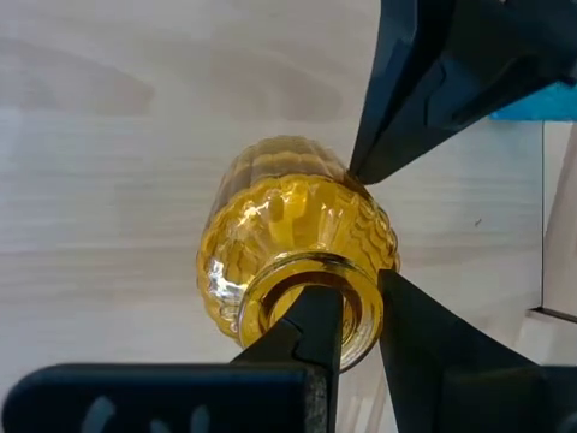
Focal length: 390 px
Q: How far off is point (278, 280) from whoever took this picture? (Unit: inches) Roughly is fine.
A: 4 in from the camera.
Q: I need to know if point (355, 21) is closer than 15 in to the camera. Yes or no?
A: Yes
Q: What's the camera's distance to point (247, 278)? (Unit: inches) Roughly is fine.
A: Around 4 in.
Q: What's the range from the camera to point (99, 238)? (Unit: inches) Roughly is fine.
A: Approximately 7 in.
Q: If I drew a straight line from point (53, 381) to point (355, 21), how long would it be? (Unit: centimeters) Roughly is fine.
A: Roughly 22 cm.
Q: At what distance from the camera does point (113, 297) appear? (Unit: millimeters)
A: 179 mm.
